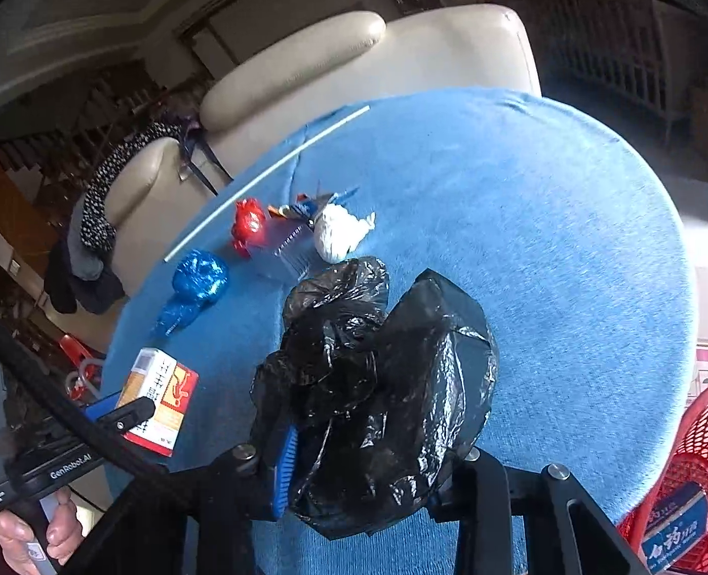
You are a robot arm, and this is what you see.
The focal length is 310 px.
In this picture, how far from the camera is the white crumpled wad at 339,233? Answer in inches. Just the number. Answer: 10.7
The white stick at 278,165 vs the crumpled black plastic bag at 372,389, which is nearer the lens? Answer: crumpled black plastic bag
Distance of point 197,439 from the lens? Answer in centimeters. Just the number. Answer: 23.1
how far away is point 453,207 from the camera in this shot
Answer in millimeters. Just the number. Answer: 275
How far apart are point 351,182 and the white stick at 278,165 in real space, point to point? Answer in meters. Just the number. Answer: 0.295
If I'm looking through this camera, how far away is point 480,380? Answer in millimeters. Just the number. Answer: 85
